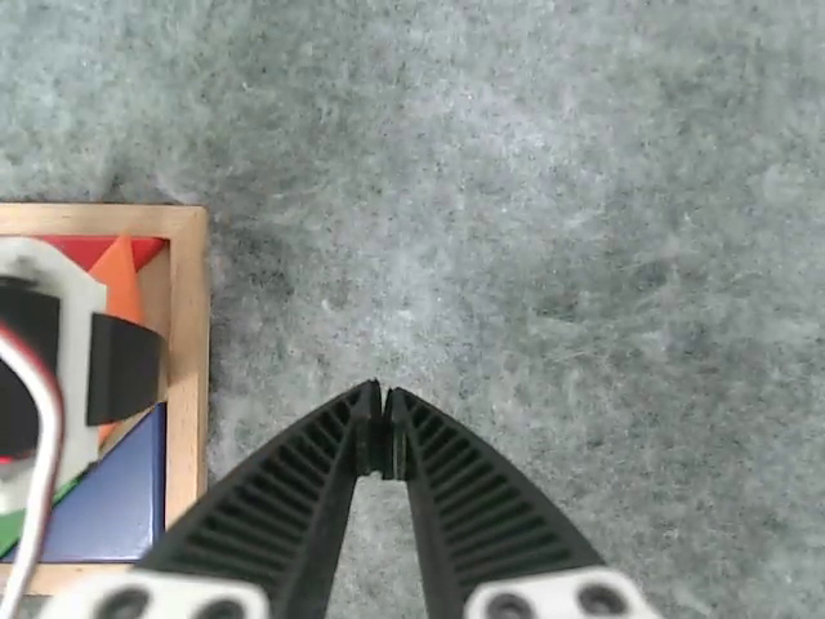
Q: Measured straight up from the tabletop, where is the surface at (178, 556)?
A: about 11 cm
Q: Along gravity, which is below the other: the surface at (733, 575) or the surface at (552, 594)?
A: the surface at (733, 575)
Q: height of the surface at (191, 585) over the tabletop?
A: about 12 cm
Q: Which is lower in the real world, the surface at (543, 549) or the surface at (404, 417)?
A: the surface at (404, 417)
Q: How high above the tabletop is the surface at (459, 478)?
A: about 9 cm
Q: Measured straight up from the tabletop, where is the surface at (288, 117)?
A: about 0 cm
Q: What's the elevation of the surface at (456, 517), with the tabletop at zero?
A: about 10 cm
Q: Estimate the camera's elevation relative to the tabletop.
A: about 19 cm
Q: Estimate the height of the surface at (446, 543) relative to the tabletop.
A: about 11 cm
